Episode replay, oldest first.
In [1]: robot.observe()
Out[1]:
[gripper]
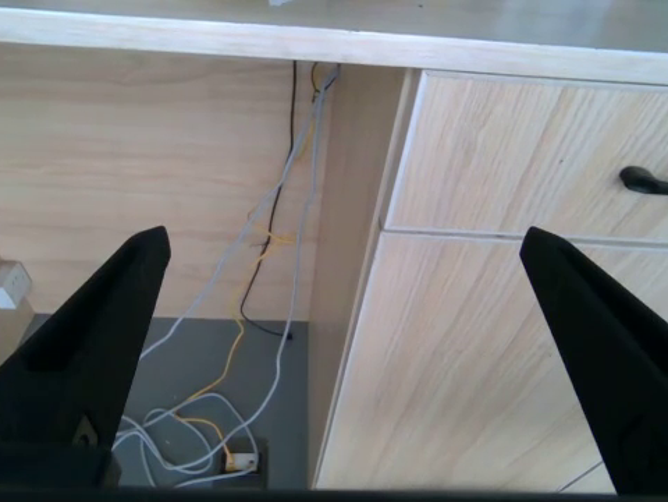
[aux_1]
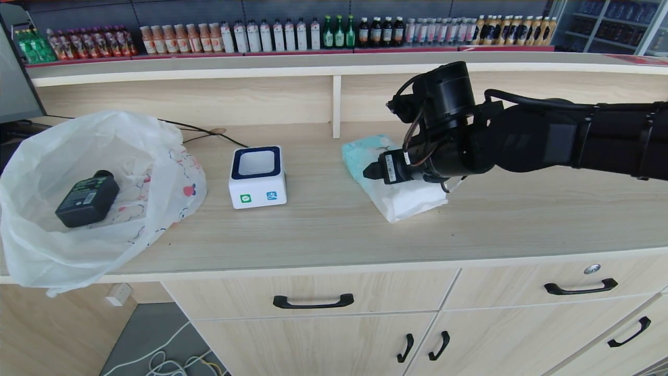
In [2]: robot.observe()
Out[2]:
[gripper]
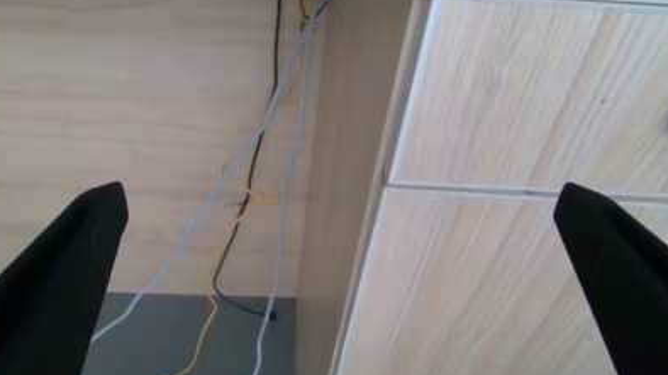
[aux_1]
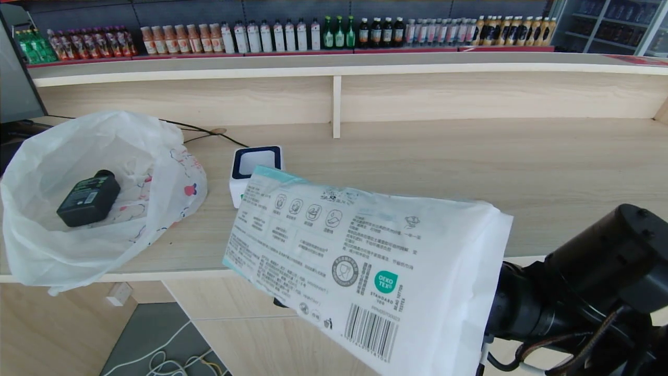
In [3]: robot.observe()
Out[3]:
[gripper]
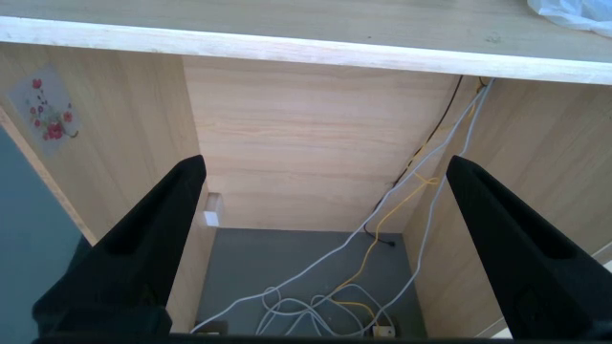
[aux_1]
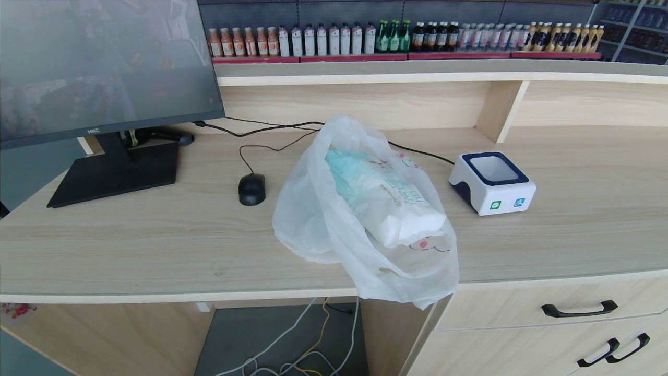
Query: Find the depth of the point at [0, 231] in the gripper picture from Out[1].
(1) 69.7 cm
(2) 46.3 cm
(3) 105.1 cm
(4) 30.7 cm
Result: 3
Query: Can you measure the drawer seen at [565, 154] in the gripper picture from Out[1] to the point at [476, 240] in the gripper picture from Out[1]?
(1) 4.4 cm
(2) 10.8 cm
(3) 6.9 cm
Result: 3
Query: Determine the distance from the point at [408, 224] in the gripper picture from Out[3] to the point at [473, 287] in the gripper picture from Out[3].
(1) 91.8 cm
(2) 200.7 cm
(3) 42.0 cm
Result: 3
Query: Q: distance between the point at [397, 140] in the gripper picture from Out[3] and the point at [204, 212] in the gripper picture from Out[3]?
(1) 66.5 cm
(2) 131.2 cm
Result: 1
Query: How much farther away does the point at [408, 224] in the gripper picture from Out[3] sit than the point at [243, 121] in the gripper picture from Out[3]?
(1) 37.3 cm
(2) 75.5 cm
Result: 1
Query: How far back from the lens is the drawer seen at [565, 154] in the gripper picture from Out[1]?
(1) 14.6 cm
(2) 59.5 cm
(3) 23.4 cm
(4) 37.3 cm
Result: 3
